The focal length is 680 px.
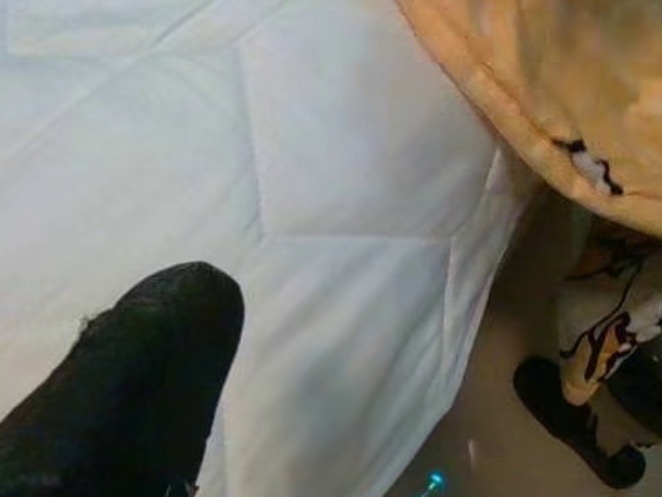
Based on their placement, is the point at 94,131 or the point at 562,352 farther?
the point at 562,352

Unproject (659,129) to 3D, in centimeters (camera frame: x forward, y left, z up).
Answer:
(32.7, -16.6, 6.0)

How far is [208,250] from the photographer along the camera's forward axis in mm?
264

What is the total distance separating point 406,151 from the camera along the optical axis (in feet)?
0.969

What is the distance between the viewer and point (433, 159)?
30.2 cm

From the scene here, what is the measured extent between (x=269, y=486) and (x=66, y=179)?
143 millimetres

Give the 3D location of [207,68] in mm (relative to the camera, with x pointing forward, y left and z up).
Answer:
(284, 50, 74)

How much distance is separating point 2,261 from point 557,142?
0.231 meters

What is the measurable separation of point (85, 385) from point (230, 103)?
0.730 ft

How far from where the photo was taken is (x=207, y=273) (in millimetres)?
99

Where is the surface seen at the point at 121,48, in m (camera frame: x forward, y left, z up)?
(0.286, 0.085, 0.082)

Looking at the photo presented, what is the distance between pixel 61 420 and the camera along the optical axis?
2.60 inches

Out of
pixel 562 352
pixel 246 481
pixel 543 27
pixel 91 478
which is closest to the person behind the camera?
pixel 91 478

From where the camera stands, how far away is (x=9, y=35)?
0.289 m

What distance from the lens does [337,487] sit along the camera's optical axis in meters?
0.291

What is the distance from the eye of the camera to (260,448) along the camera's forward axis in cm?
26.6

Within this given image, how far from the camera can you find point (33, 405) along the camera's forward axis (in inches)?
2.74

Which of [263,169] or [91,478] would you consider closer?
[91,478]

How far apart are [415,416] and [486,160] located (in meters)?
0.126

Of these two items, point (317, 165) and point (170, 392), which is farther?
point (317, 165)

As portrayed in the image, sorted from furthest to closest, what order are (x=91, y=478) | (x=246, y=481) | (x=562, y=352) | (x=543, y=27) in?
1. (x=562, y=352)
2. (x=543, y=27)
3. (x=246, y=481)
4. (x=91, y=478)

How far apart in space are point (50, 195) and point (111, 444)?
22.0cm

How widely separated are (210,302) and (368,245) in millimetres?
195
